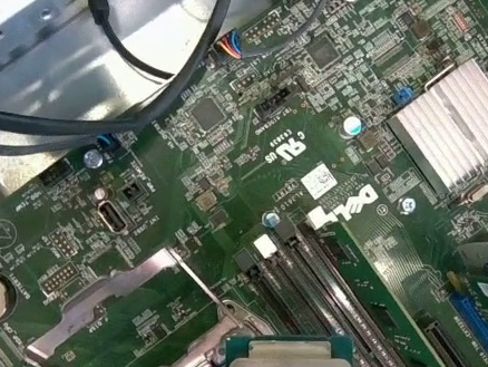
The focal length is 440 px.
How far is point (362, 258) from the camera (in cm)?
16.3
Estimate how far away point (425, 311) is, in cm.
20.4
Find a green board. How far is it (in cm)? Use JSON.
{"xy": [212, 167], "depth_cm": 19.4}
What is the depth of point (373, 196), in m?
0.201
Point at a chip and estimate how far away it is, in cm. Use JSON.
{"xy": [206, 112], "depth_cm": 19.3}
